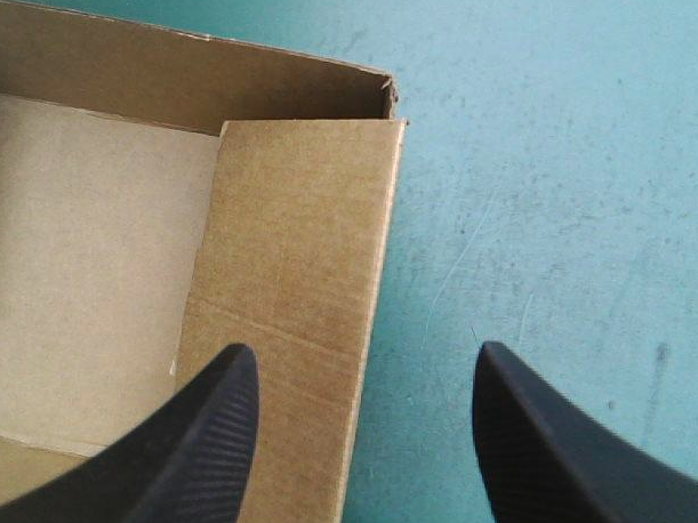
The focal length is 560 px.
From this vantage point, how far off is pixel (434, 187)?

30.2 centimeters

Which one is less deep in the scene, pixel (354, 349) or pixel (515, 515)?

Pixel (515, 515)

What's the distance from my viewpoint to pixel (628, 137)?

30.0 centimeters

